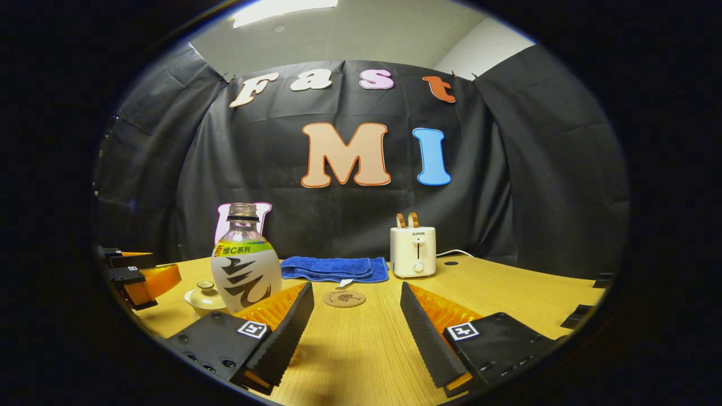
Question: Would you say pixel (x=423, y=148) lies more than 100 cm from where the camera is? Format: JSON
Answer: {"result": false}

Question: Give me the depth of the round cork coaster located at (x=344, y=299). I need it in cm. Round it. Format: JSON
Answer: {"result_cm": 34}

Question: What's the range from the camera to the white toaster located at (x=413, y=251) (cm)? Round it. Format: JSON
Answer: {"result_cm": 47}

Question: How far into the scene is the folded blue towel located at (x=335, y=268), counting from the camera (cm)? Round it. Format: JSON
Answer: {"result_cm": 53}

